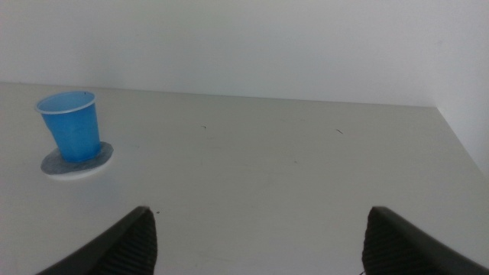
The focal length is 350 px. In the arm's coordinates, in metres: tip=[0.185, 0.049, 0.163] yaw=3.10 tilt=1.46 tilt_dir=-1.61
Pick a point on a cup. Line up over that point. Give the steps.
Cup: pixel (66, 108)
Spot straight below the gripper: below the image
Gap right in the image ~ -0.230 m
Gap up in the image ~ 0.312 m
Image right, in the arm's axes = (cos(yaw), sin(yaw)) = (cos(3.10), sin(3.10)) = (-0.999, 0.042)
Image up, in the arm's axes = (-sin(yaw), cos(yaw)) = (-0.042, -0.999)
Move = gap right * image right + gap up * image up = -0.230 * (-0.999, 0.042) + 0.312 * (-0.042, -0.999) = (0.217, -0.321) m
Goal = tip + move = (0.185, 0.049) + (0.217, -0.321) = (0.402, -0.272) m
Distance to move = sqrt(0.217**2 + (-0.321)**2) = 0.387 m
Lined up to begin with (within 0.02 m)? 0.387 >= 0.02, so no
